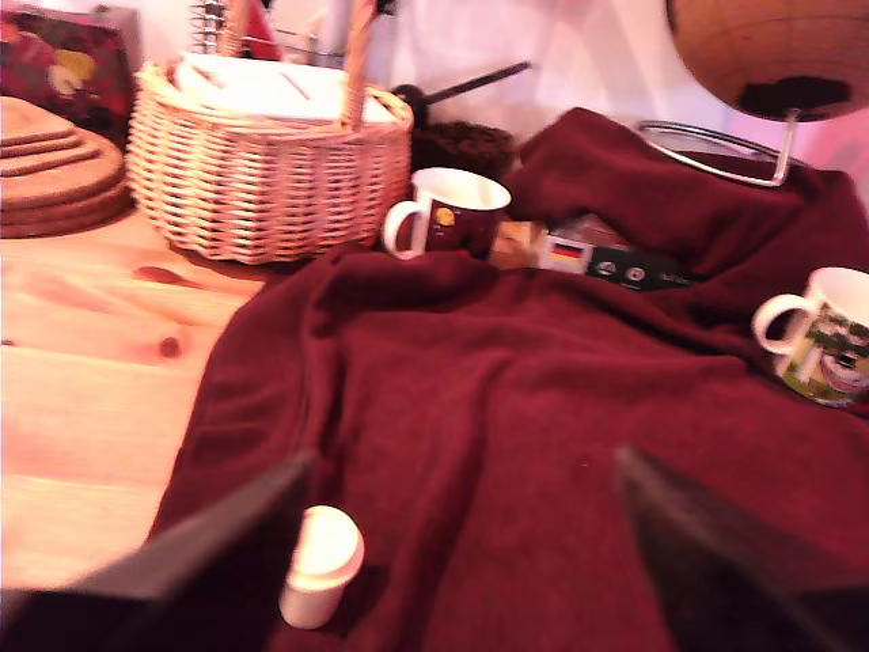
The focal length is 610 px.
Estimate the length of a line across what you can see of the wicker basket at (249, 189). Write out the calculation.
Real size ≈ 22.8 cm
Edge pixels: (133, 191), (407, 108)
Size in pixels = √((407 - 133)² + (191 - 108)²) = 286 px
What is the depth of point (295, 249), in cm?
47.7
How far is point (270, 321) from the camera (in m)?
0.41
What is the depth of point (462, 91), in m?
0.69
